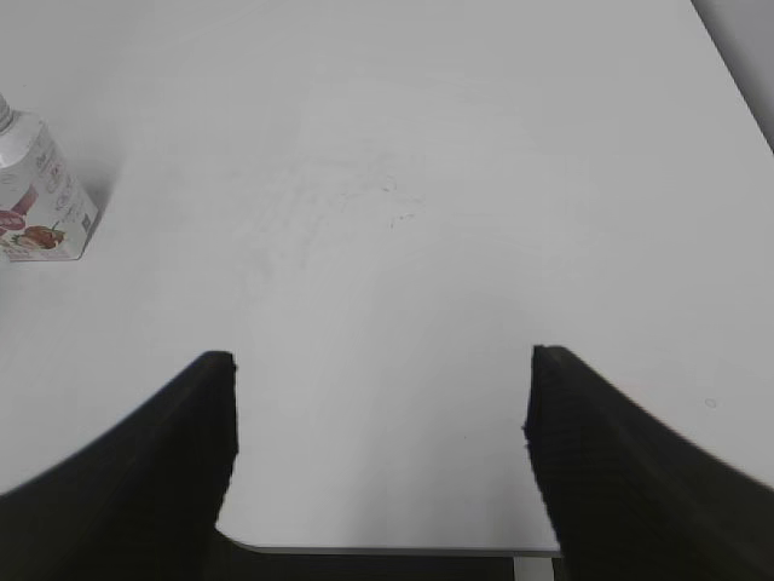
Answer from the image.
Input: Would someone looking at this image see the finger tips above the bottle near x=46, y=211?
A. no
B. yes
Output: A
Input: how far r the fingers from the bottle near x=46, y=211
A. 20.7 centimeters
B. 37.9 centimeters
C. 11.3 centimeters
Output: B
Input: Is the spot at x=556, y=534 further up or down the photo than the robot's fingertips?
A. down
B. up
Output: A
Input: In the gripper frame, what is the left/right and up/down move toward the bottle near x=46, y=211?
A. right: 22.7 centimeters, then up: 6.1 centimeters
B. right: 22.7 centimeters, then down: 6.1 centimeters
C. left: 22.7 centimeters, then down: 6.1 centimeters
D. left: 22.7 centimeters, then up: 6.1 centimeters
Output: C
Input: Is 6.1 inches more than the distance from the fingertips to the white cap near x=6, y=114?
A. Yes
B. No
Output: B
